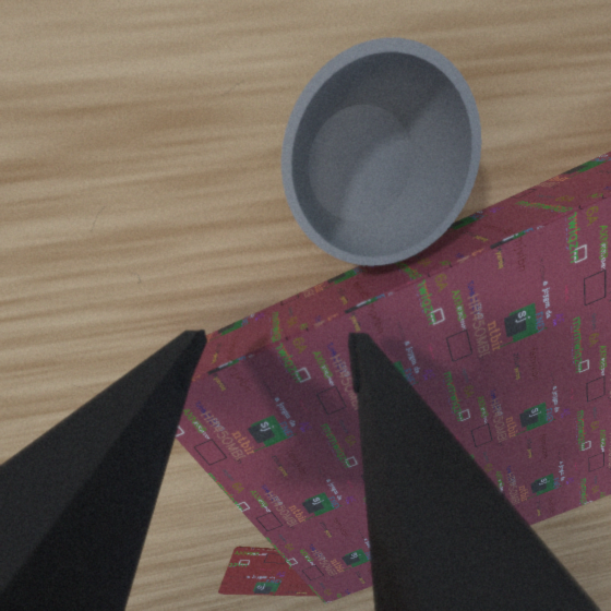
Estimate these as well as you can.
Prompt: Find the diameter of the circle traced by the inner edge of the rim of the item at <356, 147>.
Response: 54 millimeters

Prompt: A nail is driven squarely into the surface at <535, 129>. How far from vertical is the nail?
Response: 0 degrees

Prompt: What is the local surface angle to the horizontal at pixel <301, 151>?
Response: 61 degrees

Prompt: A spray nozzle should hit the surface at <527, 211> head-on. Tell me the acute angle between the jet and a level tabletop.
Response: 0 degrees

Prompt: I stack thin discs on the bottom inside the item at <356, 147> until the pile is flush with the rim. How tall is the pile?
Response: 24 millimeters

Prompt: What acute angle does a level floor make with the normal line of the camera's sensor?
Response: 65 degrees

